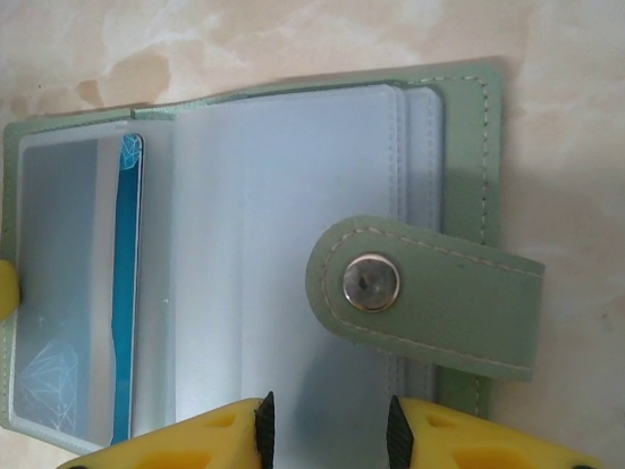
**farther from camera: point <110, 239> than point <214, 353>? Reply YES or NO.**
YES.

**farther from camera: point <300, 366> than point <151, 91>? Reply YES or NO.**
NO.

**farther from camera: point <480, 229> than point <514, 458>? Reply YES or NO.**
YES.

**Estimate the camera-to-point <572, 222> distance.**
~3.4 inches.

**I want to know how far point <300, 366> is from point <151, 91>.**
~3.7 inches.

